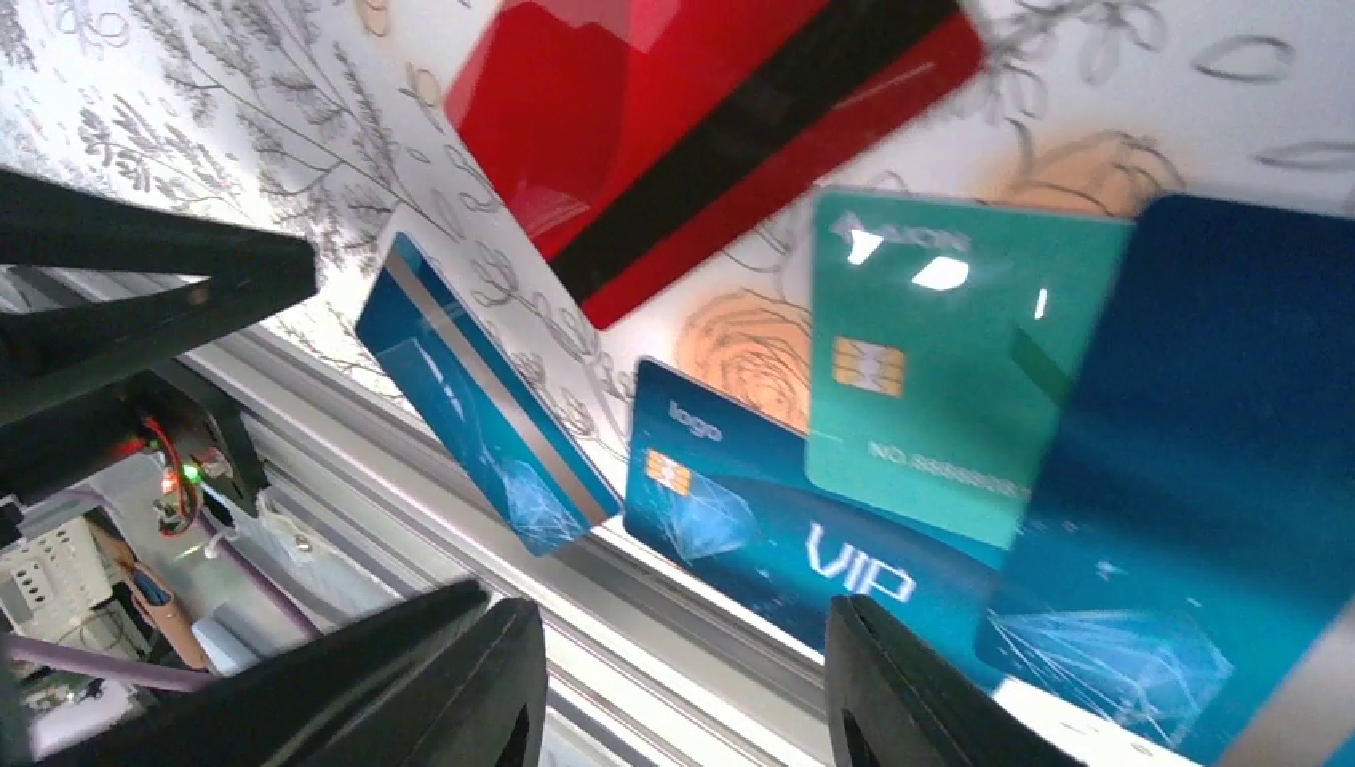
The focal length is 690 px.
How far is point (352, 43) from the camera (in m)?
0.139
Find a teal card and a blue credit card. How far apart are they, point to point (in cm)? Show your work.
Teal card: pixel (962, 286), depth ≈ 9.2 cm
Blue credit card: pixel (539, 480), depth ≈ 18.0 cm
Offset across the image ≈ 8.4 cm
Depth offset = 18.0 - 9.2 = 8.8 cm
Straight-line distance = sqrt(offset across the image^2 + depth offset^2) = sqrt(8.4^2 + 8.8^2) = 12.2 cm
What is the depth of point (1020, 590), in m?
0.110
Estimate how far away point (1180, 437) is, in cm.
8.6
